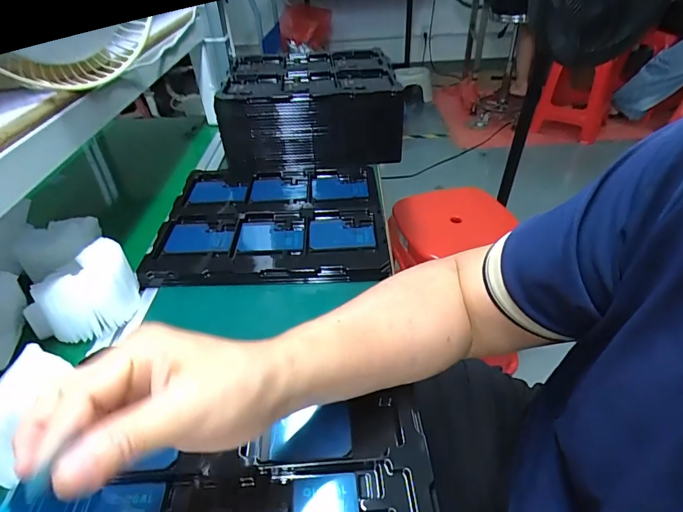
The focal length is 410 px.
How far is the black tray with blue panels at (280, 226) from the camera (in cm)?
62.6
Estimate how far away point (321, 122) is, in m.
0.744
